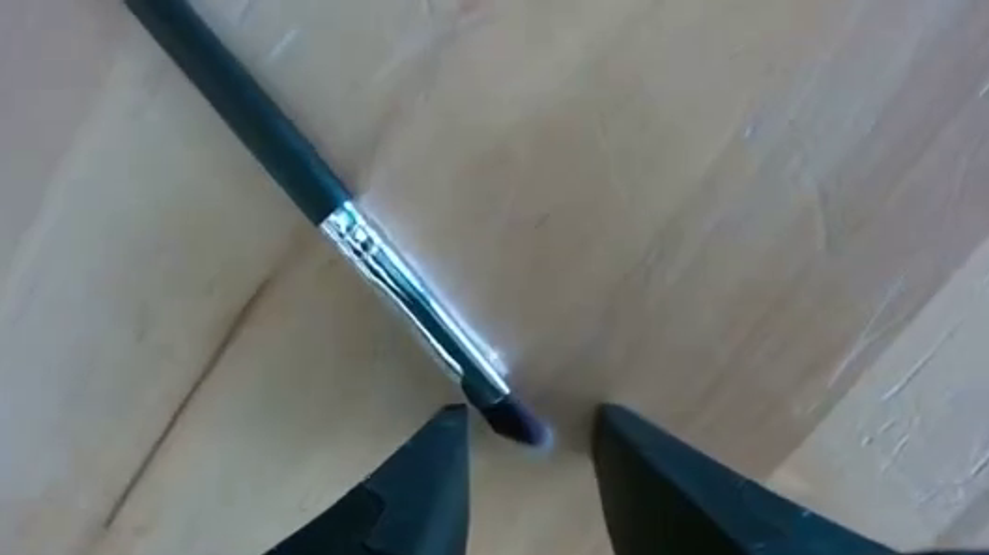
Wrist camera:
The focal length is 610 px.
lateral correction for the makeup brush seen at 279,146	Left
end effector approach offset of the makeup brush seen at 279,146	1.0 centimetres
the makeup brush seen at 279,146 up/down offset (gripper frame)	Up: 4.9 centimetres
